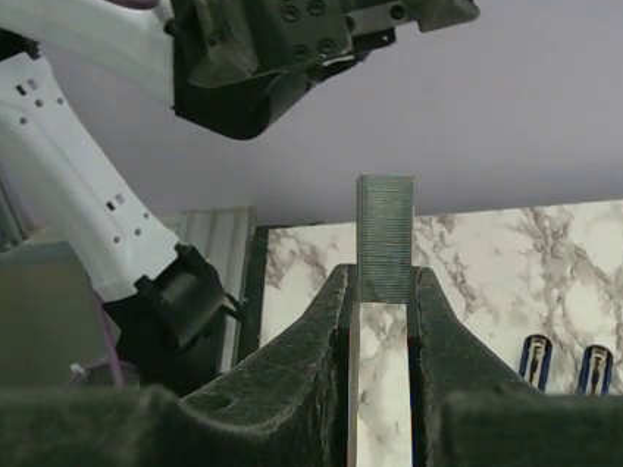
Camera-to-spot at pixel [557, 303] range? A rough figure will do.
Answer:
~67cm
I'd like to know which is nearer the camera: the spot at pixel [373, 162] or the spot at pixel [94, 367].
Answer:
The spot at pixel [94, 367]
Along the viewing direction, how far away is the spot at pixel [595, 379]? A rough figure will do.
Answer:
~56cm
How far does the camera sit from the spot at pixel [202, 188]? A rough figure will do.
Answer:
~86cm
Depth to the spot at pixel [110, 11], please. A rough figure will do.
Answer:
~38cm
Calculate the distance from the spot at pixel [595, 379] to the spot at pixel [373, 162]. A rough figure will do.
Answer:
~40cm
